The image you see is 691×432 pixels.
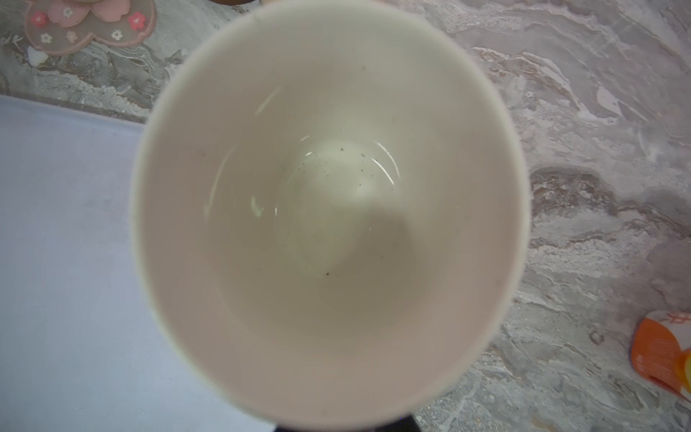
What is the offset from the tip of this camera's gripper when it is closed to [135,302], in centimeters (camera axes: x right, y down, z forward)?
(-18.3, 2.4, 11.7)

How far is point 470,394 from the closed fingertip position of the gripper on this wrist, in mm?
200

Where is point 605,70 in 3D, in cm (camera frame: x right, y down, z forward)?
(29.0, -14.8, 27.2)

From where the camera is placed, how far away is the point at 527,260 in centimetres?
24.0

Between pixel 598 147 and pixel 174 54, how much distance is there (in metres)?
0.451

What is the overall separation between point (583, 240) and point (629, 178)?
87 mm

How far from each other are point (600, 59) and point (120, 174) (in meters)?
0.513

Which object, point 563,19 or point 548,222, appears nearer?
point 548,222

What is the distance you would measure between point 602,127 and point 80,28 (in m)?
0.548

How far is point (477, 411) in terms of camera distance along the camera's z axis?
219 mm

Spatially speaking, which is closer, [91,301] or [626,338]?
[91,301]

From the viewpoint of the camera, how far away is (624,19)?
28.2 centimetres

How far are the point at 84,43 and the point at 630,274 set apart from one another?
58.6 centimetres

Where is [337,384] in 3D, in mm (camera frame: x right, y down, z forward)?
(-3, 46, 69)

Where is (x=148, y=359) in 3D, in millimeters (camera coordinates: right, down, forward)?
(-170, 119, 206)

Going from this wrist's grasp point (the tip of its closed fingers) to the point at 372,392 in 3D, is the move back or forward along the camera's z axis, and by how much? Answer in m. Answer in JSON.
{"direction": "back", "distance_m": 0.029}

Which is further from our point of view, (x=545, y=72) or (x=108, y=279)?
(x=545, y=72)

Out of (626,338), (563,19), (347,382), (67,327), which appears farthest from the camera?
(563,19)

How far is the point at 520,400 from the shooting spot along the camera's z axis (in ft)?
0.730

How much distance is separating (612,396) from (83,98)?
22.38 inches

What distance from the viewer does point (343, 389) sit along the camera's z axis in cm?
6.7

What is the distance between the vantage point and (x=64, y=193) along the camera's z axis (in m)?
0.218

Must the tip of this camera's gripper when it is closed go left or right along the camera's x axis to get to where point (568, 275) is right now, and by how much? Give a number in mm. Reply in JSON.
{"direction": "right", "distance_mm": 219}

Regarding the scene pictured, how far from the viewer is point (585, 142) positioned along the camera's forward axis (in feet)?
0.852

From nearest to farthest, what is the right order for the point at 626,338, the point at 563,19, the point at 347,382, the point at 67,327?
the point at 347,382
the point at 67,327
the point at 626,338
the point at 563,19

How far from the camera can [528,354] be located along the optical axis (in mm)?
228

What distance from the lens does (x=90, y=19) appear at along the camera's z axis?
24.2 centimetres
